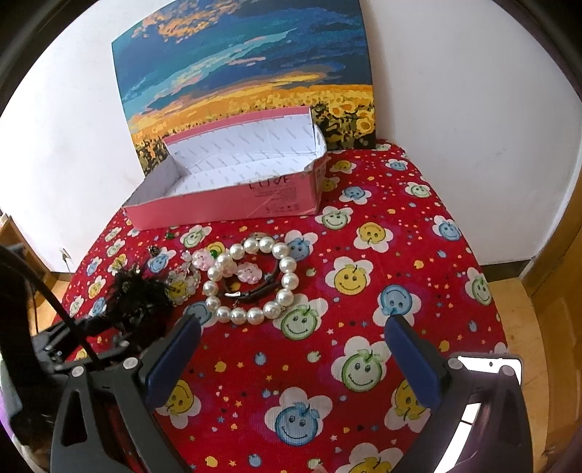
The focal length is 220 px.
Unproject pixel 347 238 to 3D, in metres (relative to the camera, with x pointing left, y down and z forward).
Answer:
(-0.052, -0.013, 0.205)

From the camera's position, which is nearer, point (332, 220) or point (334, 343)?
point (334, 343)

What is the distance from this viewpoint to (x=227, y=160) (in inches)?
14.27

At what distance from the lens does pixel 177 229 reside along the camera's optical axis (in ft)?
0.862

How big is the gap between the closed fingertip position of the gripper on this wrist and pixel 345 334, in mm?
43

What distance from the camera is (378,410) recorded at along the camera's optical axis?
10.2 centimetres

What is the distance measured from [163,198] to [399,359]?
0.887 ft

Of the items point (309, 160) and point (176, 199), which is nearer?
point (176, 199)

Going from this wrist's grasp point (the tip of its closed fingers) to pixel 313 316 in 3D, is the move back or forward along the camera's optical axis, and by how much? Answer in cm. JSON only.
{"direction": "forward", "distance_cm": 3.0}

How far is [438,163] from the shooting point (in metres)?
0.373

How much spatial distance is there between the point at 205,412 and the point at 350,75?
447 millimetres

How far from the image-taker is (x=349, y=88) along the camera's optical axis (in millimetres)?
281

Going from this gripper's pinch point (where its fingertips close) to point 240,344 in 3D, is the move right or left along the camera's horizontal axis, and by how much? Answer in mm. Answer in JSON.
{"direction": "left", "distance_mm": 38}

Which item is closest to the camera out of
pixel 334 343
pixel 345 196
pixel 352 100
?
pixel 334 343

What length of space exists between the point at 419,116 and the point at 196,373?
50.5 cm

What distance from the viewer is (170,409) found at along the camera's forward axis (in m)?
0.115

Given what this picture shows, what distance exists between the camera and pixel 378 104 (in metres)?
0.326

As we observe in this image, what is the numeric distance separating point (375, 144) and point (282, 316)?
33.3 centimetres

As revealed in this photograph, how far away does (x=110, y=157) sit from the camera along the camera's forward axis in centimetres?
43.0

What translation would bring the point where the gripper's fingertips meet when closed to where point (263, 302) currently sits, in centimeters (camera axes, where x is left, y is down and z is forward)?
(2.3, 0.3, 4.3)

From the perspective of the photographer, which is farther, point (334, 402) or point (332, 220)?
point (332, 220)

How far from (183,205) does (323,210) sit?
161 mm

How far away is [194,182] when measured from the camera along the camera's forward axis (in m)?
0.349

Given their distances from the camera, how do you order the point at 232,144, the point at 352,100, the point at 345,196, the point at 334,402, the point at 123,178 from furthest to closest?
the point at 123,178
the point at 232,144
the point at 352,100
the point at 345,196
the point at 334,402

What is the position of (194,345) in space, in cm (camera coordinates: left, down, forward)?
(4.7, 4.5, 9.4)

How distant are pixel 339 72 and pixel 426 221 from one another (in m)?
0.270

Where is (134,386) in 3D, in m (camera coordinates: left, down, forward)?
(0.051, 0.043, 0.049)
